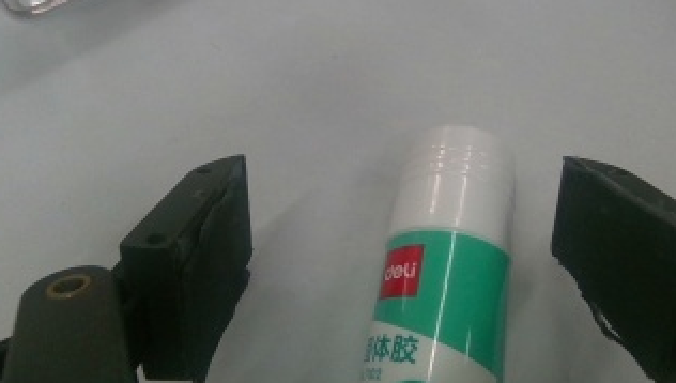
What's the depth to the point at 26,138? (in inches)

5.0 in

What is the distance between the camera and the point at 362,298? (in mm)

106 mm

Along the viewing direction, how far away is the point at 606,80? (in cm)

13.9 cm

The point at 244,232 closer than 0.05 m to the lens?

Nope

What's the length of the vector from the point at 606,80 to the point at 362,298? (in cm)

10.2 cm

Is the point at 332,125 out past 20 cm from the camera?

Nope

